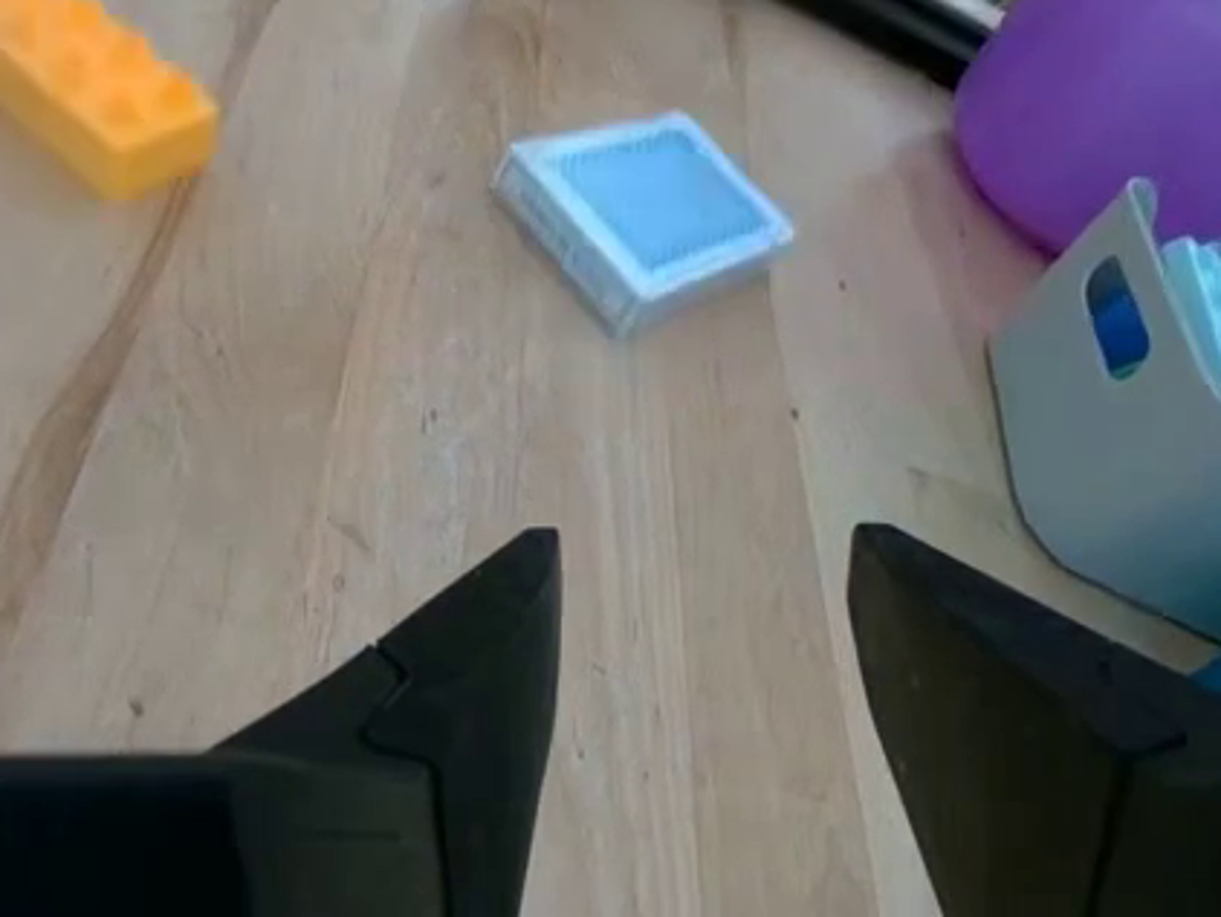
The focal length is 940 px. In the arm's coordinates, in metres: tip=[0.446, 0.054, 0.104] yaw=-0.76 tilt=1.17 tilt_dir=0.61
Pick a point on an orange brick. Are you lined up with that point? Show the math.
Orange brick: at (18, 30)
Spot straight below the gripper: (436, 841)
Gap right in the picture: about -0.133 m
Gap up in the picture: about 0.152 m
Picture right, in the arm's axes = (cos(yaw), sin(yaw)) = (cos(-0.76), sin(-0.76)) = (0.725, -0.689)
Picture up, in the arm's axes = (-sin(yaw), cos(yaw)) = (0.689, 0.725)
Move = gap right * picture right + gap up * picture up = -0.133 * (0.725, -0.689) + 0.152 * (0.689, 0.725) = (0.008, 0.202) m
Target = tip + move = (0.446, 0.054) + (0.008, 0.202) = (0.454, 0.256) m
Distance to move = sqrt(0.008^2 + 0.202^2) = 0.202 m
Lined up (within 0.02 m)? 0.202 >= 0.02, so no
